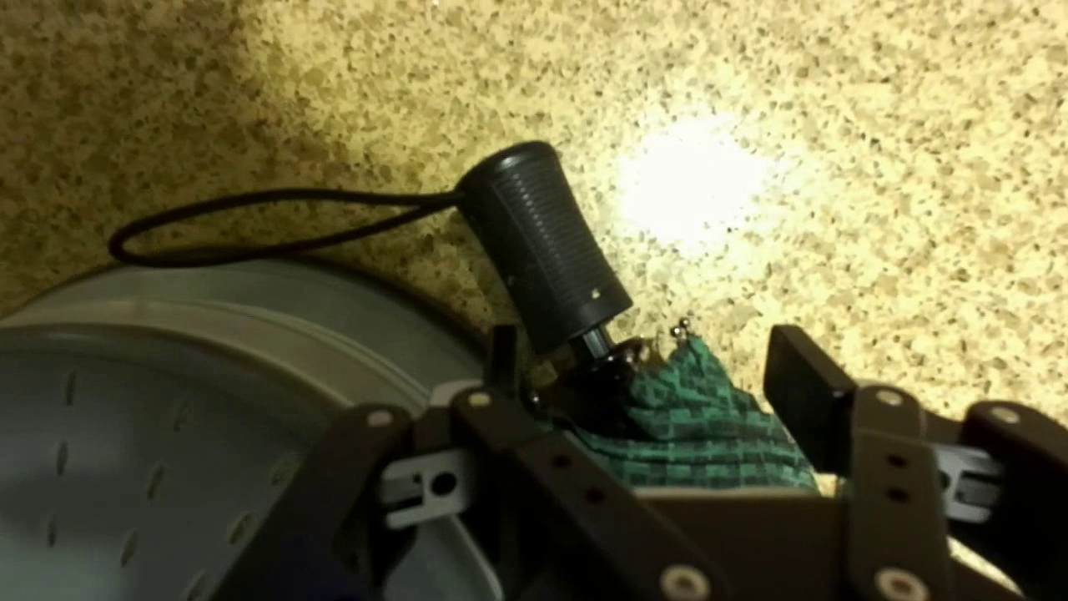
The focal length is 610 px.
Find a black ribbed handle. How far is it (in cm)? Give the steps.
Pixel: (517, 205)
Edges: (494, 154), (584, 332)
Size in the image = √((584 - 494)² + (332 - 154)²) = 199 px
Real size ≈ 5.5 cm
Distance from the camera = focal length · real size / size in the image = 610 · 5.5 / 199 = 16.9 cm
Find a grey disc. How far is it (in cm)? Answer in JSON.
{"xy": [183, 372], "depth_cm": 13.1}
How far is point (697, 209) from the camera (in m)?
0.21
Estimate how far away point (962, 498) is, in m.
0.12
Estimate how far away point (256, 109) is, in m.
0.21
